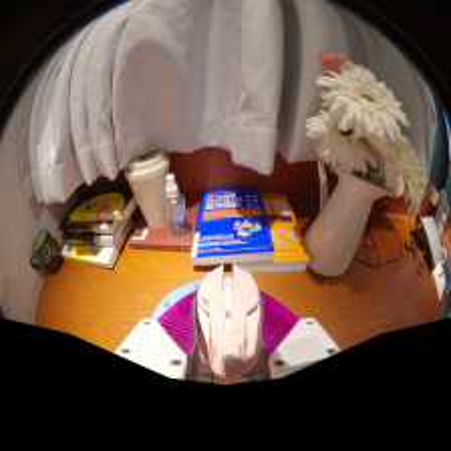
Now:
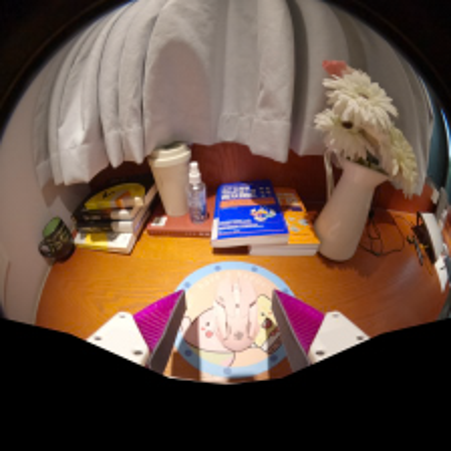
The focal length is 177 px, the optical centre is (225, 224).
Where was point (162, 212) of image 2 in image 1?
[143, 224]
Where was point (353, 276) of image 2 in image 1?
[344, 293]
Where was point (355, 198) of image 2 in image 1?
[350, 213]
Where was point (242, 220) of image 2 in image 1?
[224, 235]
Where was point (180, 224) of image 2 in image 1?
[161, 238]
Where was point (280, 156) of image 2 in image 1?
[264, 167]
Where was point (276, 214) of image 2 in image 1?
[262, 228]
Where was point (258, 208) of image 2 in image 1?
[243, 220]
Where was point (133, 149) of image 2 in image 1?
[105, 166]
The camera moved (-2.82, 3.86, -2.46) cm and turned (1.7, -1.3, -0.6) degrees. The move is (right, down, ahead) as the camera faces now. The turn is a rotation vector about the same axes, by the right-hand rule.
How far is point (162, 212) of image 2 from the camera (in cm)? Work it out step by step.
Same point in image 1: (143, 224)
Lens distortion: too large to triangulate
Depth by eye ≈ 42.3 cm
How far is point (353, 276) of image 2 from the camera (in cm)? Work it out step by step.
Same point in image 1: (344, 293)
Lens distortion: too large to triangulate
Depth by eye ≈ 29.4 cm
